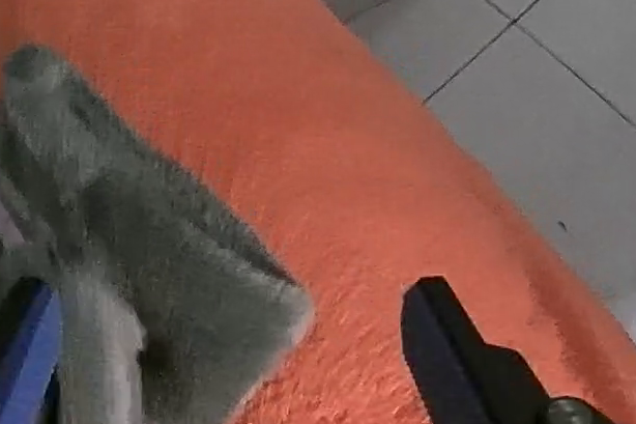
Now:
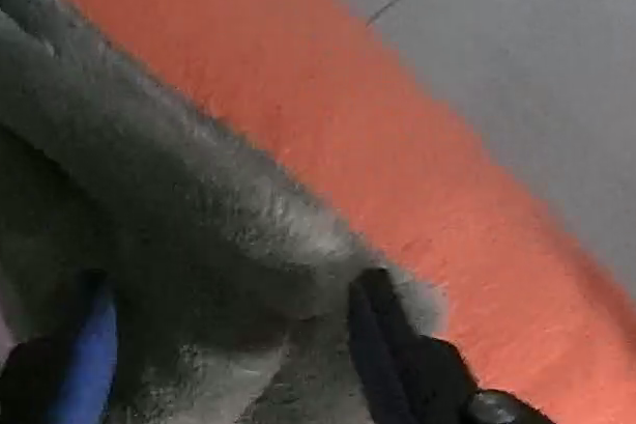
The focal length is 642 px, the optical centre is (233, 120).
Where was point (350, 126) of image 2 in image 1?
[298, 146]
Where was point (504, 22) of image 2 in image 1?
[598, 50]
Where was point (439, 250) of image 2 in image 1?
[364, 250]
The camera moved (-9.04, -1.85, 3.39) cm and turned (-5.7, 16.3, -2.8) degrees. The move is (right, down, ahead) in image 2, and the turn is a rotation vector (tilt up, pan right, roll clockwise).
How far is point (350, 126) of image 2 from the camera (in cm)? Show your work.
Match in image 1: (298, 146)
Lens distortion: small
Corrected for the turn = (298, 146) rotated by (5.7, -16.3, 2.8) degrees = (114, 80)
Shift in x = 114 − 350 = -236 px
Pixels from centre = 114 − 233 = -119 px
Depth = (focal length × move right − pixels from centre × move ahead) ÷ shift = (642 × (-9.04) − (-119) × 3.39) ÷ (-236) = (-5803.68 − (-403.41)) ÷ (-236) = -5400.27 ÷ (-236) = 22.9 cm
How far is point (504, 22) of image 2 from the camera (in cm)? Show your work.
Match in image 1: (598, 50)
Lens distortion: too large to triangulate
Depth ≈ 69.6 cm
